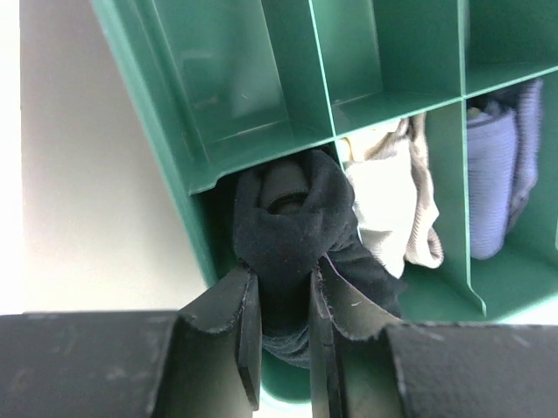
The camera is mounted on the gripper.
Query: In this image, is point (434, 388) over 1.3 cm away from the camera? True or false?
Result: True
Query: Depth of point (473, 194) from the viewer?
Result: 17.3 cm
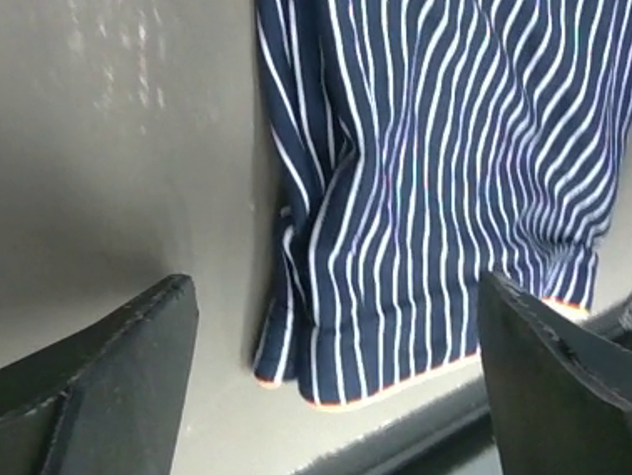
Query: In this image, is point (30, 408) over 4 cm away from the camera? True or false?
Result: True
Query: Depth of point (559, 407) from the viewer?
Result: 9.2 cm
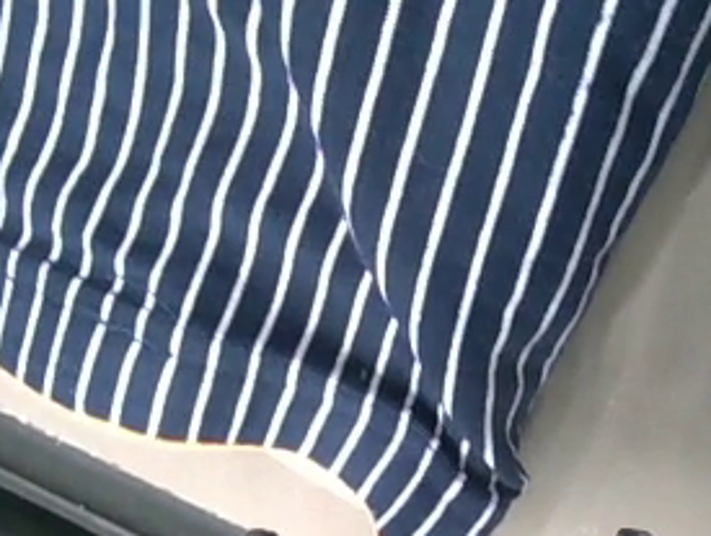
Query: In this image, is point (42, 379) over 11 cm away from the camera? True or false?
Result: True
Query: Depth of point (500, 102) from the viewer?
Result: 14.0 cm
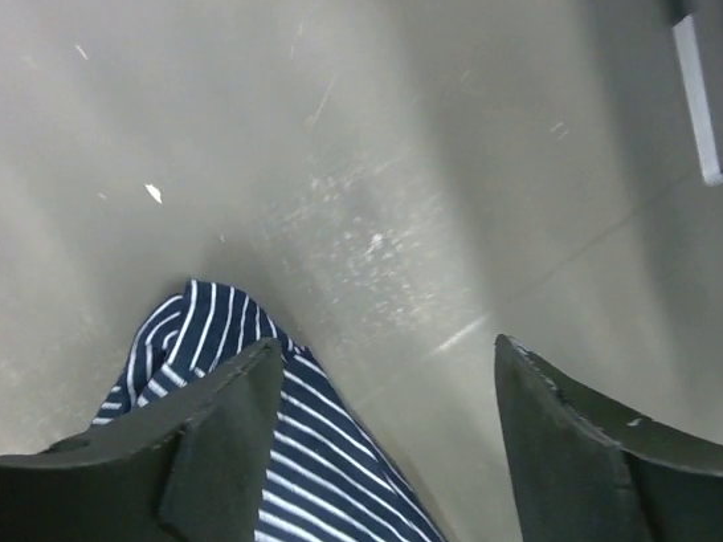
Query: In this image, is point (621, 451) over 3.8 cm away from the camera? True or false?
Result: True
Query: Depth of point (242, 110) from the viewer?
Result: 19.8 cm
